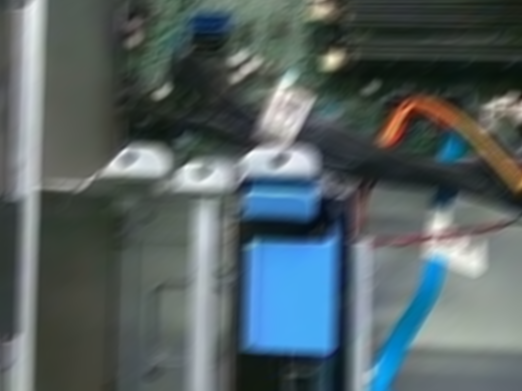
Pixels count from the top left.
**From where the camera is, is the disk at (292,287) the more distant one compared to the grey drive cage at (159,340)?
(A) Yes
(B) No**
(B) No

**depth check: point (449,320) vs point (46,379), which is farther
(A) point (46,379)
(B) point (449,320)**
(B) point (449,320)

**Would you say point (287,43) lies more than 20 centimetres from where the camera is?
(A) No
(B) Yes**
(B) Yes

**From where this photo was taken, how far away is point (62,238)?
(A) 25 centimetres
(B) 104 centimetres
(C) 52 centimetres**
(A) 25 centimetres

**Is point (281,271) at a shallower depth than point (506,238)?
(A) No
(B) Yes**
(B) Yes

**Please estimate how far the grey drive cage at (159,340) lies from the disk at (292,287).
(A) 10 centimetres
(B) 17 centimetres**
(B) 17 centimetres

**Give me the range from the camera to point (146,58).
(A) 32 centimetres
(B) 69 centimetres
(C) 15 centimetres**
(A) 32 centimetres

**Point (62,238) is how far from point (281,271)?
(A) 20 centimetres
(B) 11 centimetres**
(B) 11 centimetres

